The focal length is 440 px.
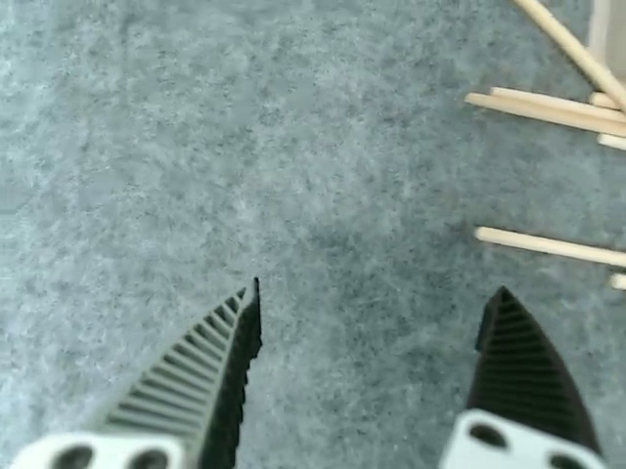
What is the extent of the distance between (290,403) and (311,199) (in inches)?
2.99

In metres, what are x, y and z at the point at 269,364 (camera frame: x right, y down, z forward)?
(-0.013, 0.049, 0.165)

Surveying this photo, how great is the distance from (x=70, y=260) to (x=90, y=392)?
49 mm

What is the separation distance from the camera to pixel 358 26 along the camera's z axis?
0.541 feet

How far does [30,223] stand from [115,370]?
6.2 cm

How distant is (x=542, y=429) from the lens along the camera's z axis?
7.7 cm

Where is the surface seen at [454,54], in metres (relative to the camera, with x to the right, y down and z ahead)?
(0.056, -0.067, 0.166)

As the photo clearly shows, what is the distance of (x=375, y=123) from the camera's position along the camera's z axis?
0.165 meters

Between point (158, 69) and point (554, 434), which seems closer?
point (554, 434)

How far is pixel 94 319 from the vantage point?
162mm

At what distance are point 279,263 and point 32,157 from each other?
9.6cm

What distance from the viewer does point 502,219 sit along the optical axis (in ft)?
0.550

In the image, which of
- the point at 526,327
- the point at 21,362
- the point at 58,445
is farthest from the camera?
the point at 21,362

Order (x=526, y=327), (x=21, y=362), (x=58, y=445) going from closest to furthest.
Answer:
1. (x=58, y=445)
2. (x=526, y=327)
3. (x=21, y=362)

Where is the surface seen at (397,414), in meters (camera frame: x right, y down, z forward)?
(0.035, 0.068, 0.167)

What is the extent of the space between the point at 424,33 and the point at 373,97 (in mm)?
30

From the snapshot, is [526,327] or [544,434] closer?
[544,434]

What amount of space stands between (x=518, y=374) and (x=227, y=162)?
0.380 ft

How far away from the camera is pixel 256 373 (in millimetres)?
165

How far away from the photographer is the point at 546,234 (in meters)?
0.168

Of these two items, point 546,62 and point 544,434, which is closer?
point 544,434

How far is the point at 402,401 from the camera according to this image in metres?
0.167

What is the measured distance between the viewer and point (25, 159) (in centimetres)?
16.1
